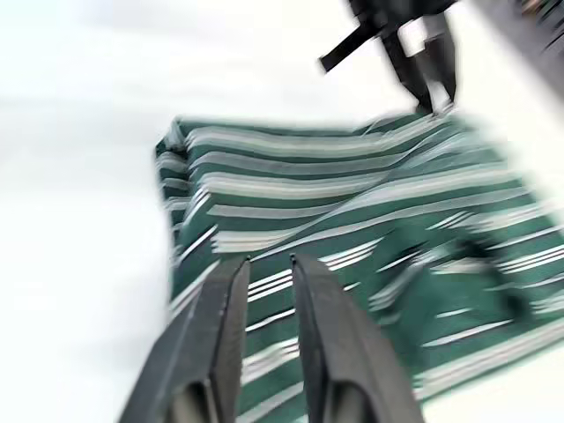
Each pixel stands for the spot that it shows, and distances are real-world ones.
Q: Pixel <507, 322> and pixel <373, 26>: distance?
A: About 0.25m.
Q: Would you say pixel <373, 26> sits under 0.15m away from the camera? (yes/no)
A: No.
Q: Looking at this photo, would you say pixel <507, 322> is nearer to the camera than pixel <133, 330>? (yes/no)
A: No.
